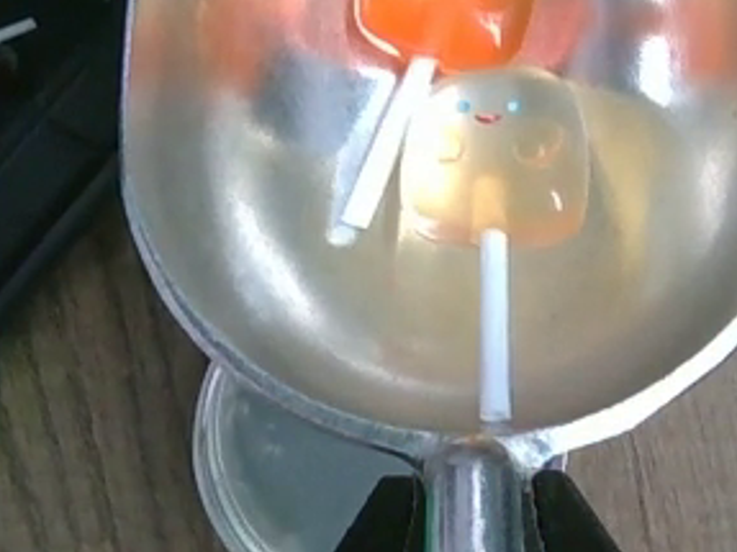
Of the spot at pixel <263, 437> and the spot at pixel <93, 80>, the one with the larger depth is the spot at pixel <263, 437>.
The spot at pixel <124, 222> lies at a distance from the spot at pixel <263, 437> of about 0.063 m.
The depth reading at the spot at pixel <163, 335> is 0.258 m.
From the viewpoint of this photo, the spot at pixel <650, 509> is 0.241 m away.
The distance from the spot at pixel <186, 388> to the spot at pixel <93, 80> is 0.083 m.
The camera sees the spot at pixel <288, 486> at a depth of 0.252 m.
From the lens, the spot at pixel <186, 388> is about 0.258 m away.
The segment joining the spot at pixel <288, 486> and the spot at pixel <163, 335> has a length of 0.048 m.
